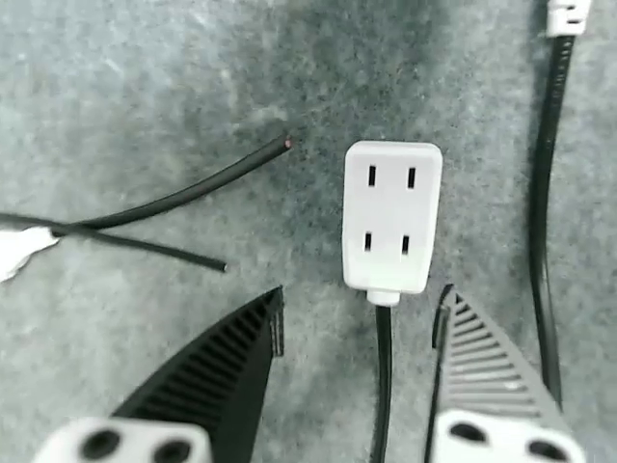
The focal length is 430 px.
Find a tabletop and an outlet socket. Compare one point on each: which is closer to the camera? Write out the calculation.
Tabletop: at (144, 87), depth ≈ 16.7 cm
Outlet socket: at (392, 230), depth ≈ 13.8 cm
Comparison: 13.8 < 16.7
Closer: outlet socket
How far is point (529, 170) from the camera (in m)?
0.141
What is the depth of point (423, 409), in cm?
17.4
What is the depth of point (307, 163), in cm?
15.9
